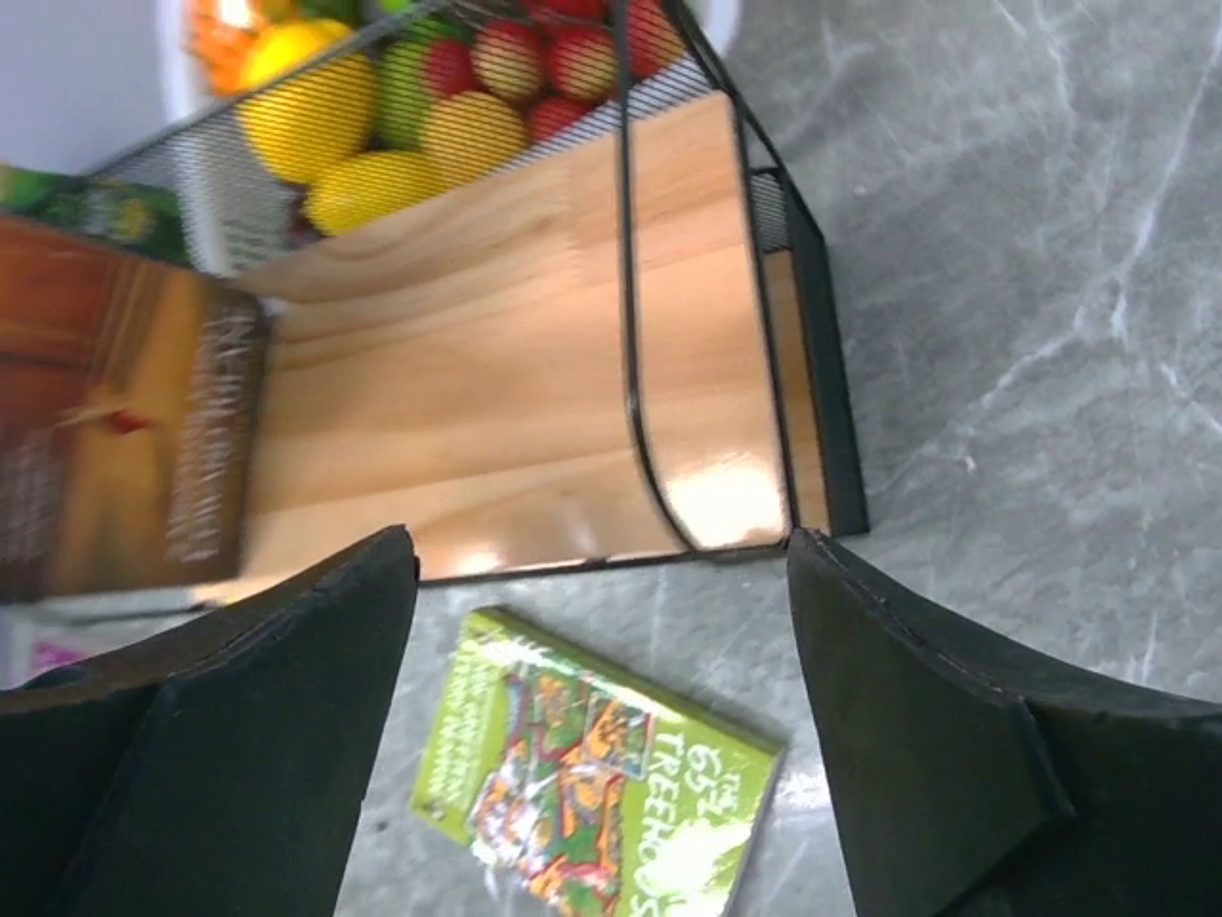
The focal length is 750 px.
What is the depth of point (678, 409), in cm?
24.8
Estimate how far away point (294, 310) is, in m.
0.331
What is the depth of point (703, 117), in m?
0.253
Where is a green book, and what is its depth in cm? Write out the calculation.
Location: (587, 784)
Endpoints: (438, 715), (742, 863)
Span in the image = √((742 − 438)² + (863 − 715)²) = 338 px
Physical span ≈ 19.6 cm
Distance from the camera = focal length × physical span ÷ span in the image = 750 × 19.6 ÷ 338 = 43.5 cm
